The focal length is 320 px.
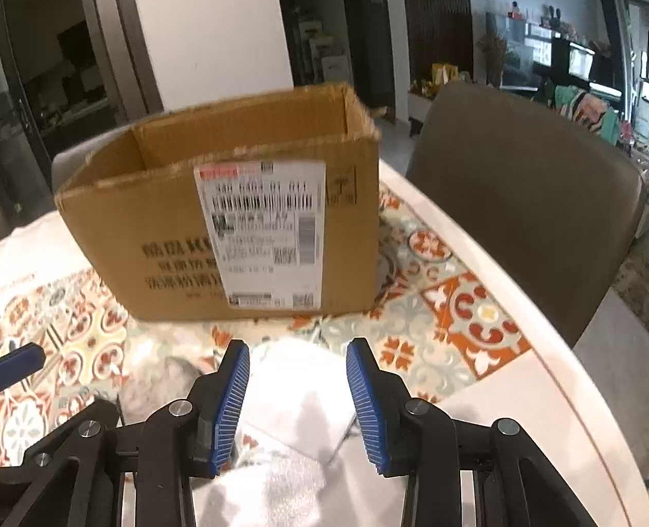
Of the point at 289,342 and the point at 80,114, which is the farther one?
the point at 80,114

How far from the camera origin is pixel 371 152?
0.505 ft

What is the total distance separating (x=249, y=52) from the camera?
1.096 meters

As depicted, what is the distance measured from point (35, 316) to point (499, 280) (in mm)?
534

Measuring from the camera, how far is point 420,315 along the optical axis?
24.8 cm

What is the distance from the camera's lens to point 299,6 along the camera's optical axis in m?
2.970

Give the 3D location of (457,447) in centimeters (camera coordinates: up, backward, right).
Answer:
(-4.5, -6.4, 3.4)

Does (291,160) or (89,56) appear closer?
(291,160)

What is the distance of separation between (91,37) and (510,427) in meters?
1.843

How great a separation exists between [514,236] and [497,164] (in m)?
0.091

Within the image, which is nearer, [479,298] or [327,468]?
[327,468]

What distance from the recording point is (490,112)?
1.111 feet

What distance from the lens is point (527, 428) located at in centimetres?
16.3

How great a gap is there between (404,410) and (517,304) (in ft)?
0.703

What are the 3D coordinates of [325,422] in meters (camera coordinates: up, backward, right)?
(-0.102, -0.187, 0.002)

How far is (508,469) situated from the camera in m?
0.055

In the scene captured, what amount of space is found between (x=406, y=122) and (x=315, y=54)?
4.878ft

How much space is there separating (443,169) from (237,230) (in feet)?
1.122

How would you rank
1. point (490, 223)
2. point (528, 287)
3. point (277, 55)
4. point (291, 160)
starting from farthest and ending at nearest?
point (277, 55) > point (490, 223) > point (528, 287) > point (291, 160)

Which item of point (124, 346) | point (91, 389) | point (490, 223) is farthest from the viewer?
point (490, 223)

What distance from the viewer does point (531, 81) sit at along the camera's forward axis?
2.191 m

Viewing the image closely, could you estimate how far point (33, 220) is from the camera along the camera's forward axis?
1212mm

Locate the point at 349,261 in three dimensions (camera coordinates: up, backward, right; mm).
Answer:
(1, -205, 16)
